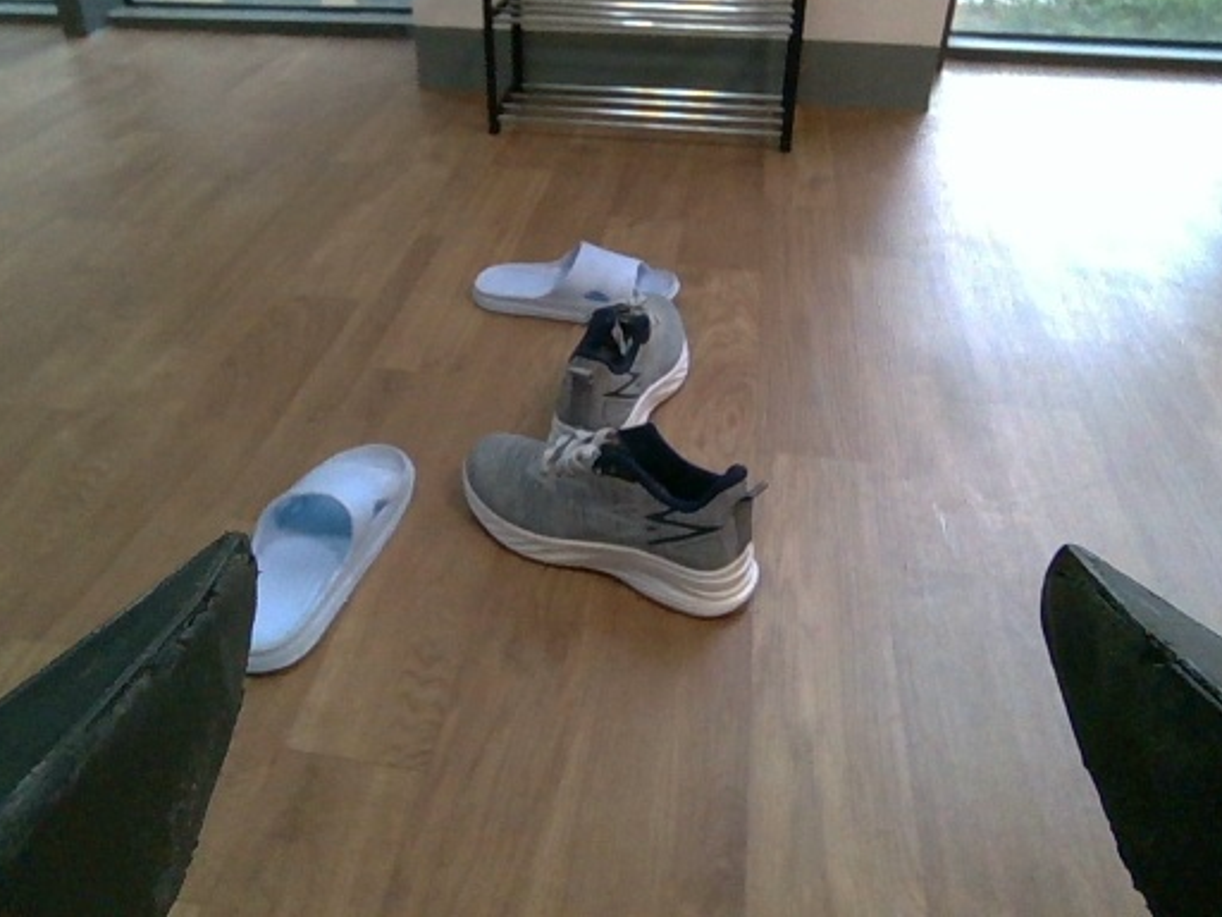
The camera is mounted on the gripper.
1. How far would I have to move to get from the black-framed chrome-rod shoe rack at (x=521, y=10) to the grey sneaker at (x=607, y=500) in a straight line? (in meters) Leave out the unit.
1.16
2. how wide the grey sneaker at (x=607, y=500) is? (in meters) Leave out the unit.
0.12
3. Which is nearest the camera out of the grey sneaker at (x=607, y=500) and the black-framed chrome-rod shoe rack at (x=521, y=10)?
grey sneaker
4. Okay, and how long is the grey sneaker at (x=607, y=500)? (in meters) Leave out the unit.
0.25
